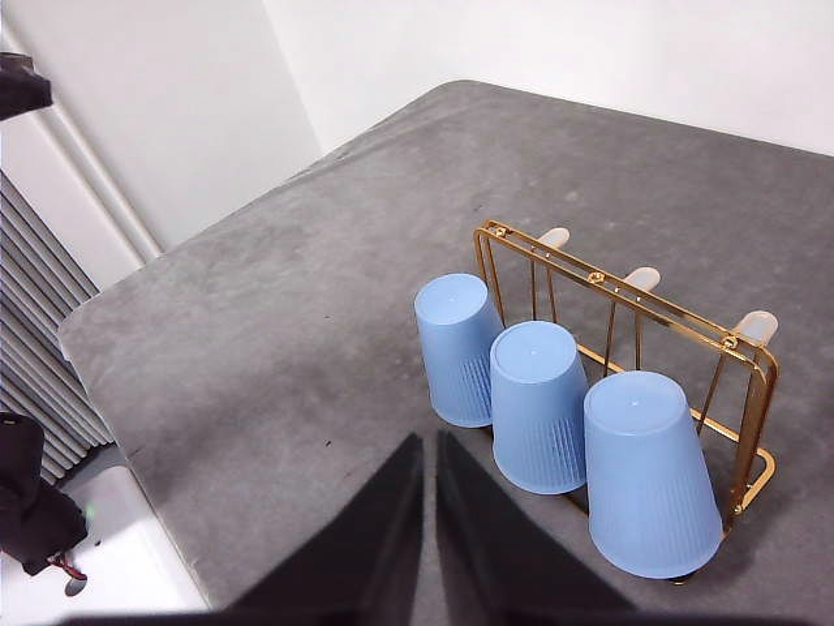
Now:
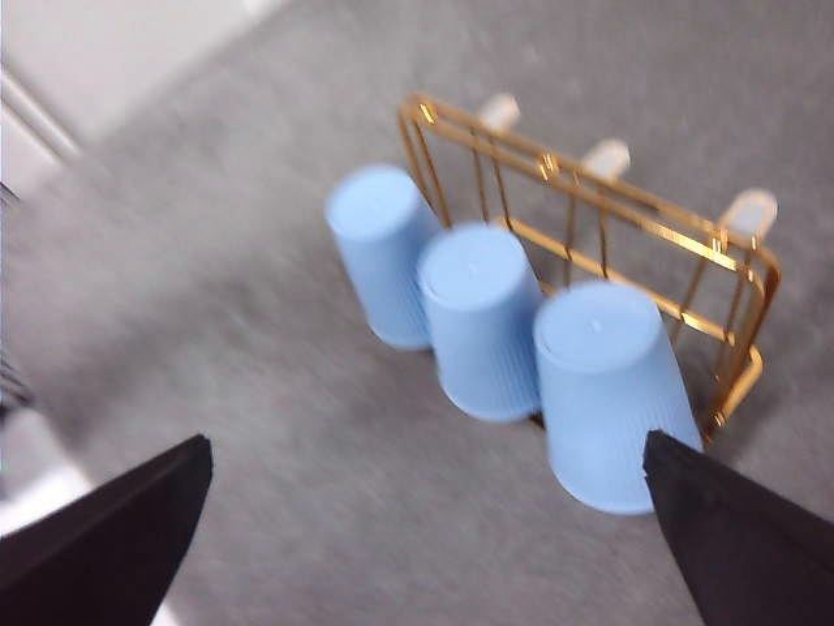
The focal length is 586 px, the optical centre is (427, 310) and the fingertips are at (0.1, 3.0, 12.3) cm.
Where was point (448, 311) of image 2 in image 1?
[512, 382]
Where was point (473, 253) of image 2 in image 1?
[535, 337]
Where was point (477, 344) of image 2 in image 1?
[533, 416]
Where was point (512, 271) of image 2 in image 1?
[566, 354]
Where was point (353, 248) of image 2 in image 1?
[432, 331]
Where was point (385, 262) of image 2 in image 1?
[457, 346]
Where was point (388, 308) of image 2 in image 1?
[454, 389]
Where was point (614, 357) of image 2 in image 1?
[649, 426]
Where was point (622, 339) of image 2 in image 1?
[656, 412]
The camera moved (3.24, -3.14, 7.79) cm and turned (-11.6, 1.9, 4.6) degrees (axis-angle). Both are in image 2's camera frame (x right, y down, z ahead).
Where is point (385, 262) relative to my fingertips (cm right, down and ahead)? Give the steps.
In image 1: (457, 346)
Lens distortion: small
With the camera's turn undone = (457, 346) rotated by (11.6, -1.9, -4.6) degrees = (436, 225)
Shift in x = 436 - 385 = 51 px
Pixels from centre = 436 - 427 = 9 px
Depth = (focal length · move right - pixels from centre · move ahead) / shift = (586 · 3.24 - 9 · 7.79) / 51 = (1898.64 - 70.11) / 51 = 1828.53 / 51 = 35.9 cm
Right of the camera = (x - centre x) · depth / focal length = (385 - 427) · 35.9 / 586 = -2.6 cm
Down from the camera = (y - centre y) · depth / focal length = (262 - 310) · 35.9 / 586 = -2.9 cm
From the fingertips = (right, down, depth) - fingertips = (-2.6, -2.9, 35.9) - (0.1, 3.0, 12.3) = (-2.7, -5.9, 23.6) cm
Between the fingers? no
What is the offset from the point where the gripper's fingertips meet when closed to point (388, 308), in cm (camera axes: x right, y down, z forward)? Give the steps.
In image 1: (454, 389)
Lens distortion: small
With the camera's turn undone = (454, 389) rotated by (11.6, -1.9, -4.6) degrees = (436, 268)
Shift in x = 436 - 388 = 48 px
Pixels from centre = 436 - 427 = 9 px
Depth = (focal length · move right - pixels from centre · move ahead) / shift = (586 · 3.24 - 9 · 7.79) / 48 = (1898.64 - 70.11) / 48 = 1828.53 / 48 = 38.1 cm
Right of the camera = (x - centre x) · depth / focal length = (388 - 427) · 38.1 / 586 = -2.5 cm
Down from the camera = (y - centre y) · depth / focal length = (308 - 310) · 38.1 / 586 = -0.1 cm
From the fingertips = (right, down, depth) - fingertips = (-2.5, -0.1, 38.1) - (0.1, 3.0, 12.3) = (-2.6, -3.1, 25.8) cm
Between the fingers? no
